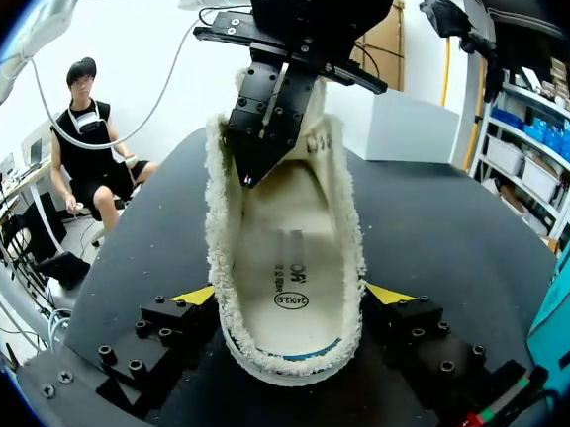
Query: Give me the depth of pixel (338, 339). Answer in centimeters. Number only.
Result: 8.0
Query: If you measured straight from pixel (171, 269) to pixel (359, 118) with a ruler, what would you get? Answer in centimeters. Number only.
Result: 38.0
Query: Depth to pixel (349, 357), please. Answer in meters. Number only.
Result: 0.076
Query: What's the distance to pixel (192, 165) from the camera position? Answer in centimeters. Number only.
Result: 32.5
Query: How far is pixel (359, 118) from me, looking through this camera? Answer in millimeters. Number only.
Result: 347
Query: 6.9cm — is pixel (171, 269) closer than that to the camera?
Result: no
